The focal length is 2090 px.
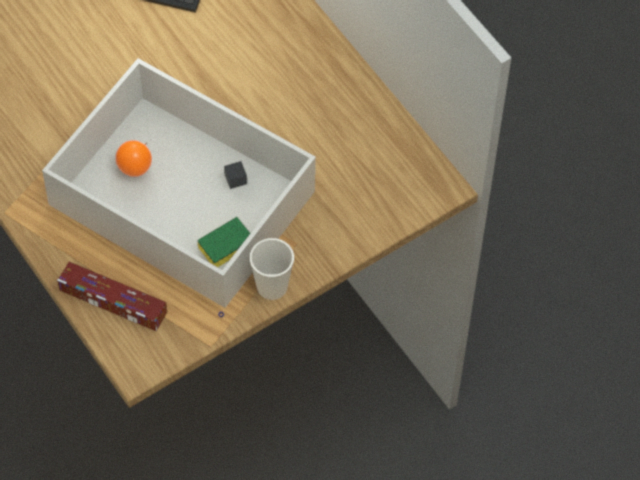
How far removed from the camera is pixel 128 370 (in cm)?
373.7

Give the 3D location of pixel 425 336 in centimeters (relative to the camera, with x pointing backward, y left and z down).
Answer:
(-460.5, -23.3, 21.3)

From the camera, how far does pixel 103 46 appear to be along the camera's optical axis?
409.7cm

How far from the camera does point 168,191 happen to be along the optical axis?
3.924m

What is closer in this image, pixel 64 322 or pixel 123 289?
pixel 123 289

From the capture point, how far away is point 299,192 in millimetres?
3850

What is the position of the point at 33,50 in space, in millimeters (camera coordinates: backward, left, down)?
(-4090, 562, -372)

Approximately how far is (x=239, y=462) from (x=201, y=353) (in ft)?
3.062

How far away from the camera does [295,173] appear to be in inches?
153.73

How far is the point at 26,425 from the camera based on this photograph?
4682mm

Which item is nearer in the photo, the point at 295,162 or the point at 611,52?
the point at 295,162

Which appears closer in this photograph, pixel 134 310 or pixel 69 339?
pixel 134 310

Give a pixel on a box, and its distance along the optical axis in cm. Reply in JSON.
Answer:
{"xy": [112, 296], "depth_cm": 376.5}

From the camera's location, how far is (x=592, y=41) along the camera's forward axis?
5239mm

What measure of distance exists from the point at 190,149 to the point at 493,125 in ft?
2.008

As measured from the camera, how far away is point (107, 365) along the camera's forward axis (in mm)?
3742

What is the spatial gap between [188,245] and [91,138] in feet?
0.907

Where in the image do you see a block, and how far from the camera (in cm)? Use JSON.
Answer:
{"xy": [235, 175], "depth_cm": 390.3}

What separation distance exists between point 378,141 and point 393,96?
109 millimetres
